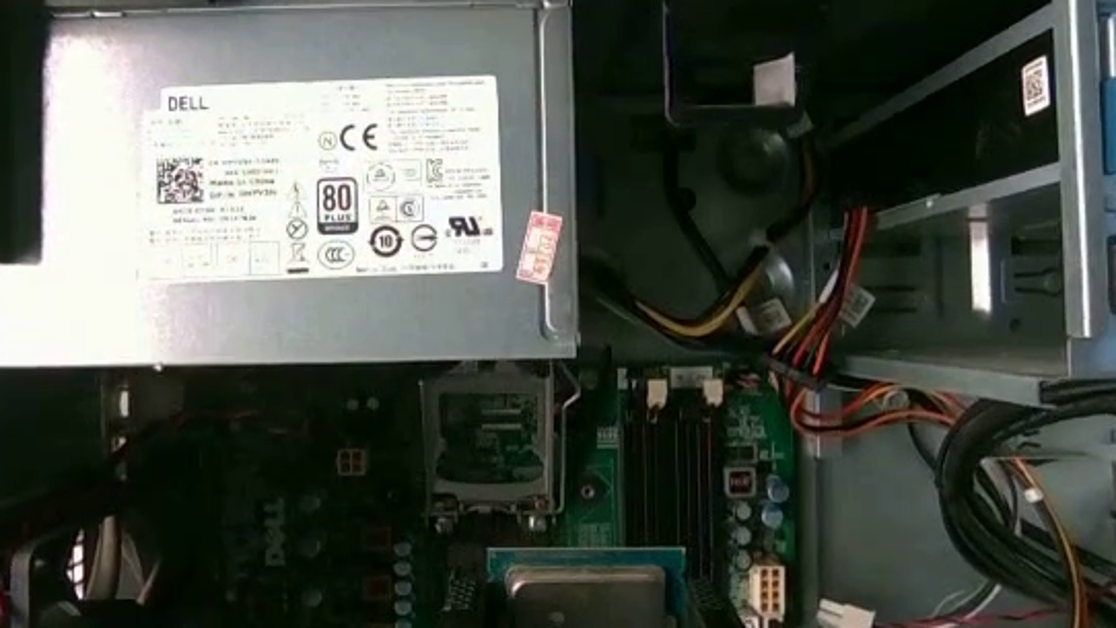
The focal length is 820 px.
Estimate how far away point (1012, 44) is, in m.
0.199
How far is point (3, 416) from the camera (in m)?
0.215
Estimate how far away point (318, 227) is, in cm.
17.5
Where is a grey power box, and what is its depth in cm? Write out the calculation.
Pixel: (322, 182)
Opposite edges: (45, 184), (572, 174)
Apparent size = √((572 - 45)² + (184 - 174)²) = 527 px
Physical size ≈ 11.4 cm
Depth = focal length × physical size / apparent size = 820 × 11.4 / 527 = 17.7 cm
